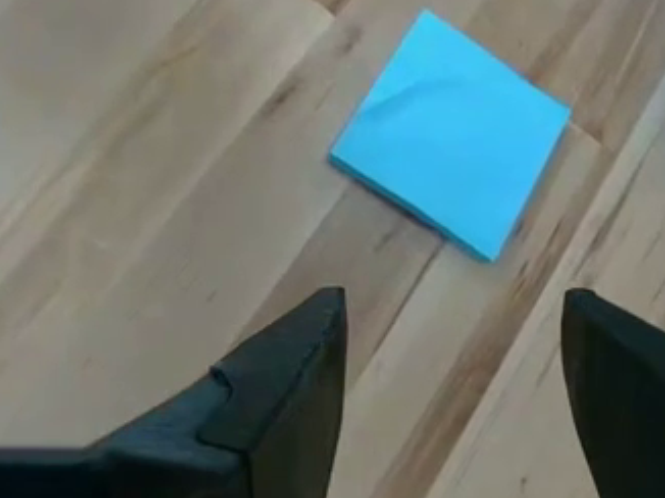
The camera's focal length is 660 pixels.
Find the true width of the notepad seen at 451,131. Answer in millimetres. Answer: 77
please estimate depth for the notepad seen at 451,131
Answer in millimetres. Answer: 266
